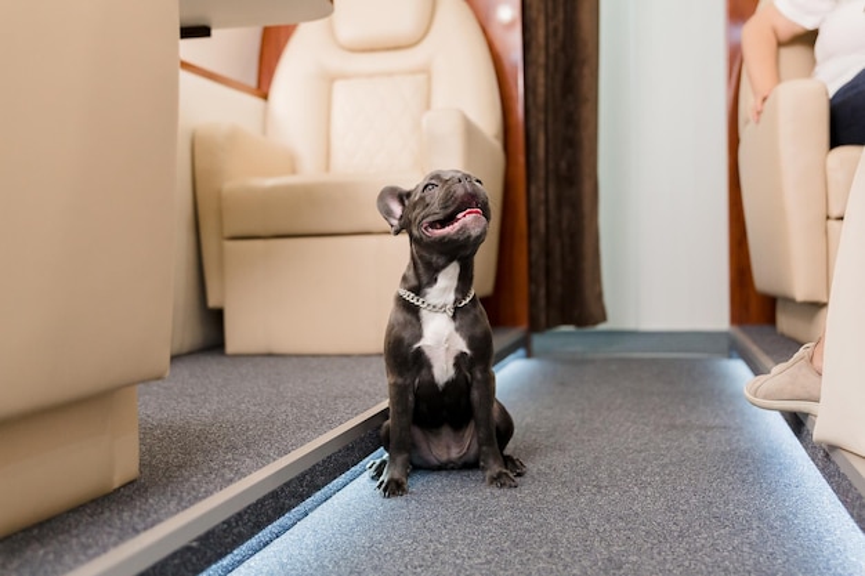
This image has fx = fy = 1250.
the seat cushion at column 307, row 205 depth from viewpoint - 3.51 m
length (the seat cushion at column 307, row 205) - 0.57 m
